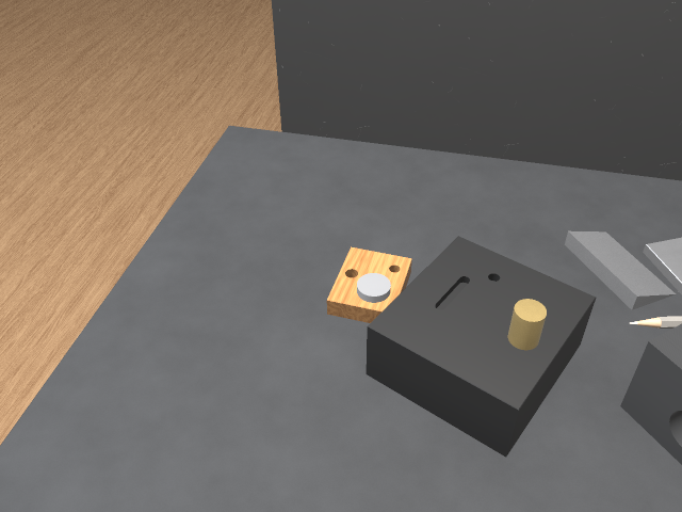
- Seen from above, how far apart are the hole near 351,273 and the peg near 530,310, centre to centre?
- Roughly 6 in.
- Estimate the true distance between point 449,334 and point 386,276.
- Roughly 4 in.
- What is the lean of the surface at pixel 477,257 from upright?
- Roughly 90°.
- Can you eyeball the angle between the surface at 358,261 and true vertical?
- Roughly 90°.
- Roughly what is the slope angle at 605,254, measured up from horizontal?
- Roughly 19°.
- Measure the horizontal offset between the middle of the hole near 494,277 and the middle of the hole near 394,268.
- Roughly 4 in.
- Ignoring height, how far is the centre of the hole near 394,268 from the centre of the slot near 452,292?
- Roughly 3 in.
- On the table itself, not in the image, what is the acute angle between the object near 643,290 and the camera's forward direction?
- Roughly 22°.
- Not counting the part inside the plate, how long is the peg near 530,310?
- Roughly 1 in.
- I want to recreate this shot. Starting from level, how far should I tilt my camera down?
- Roughly 41°.
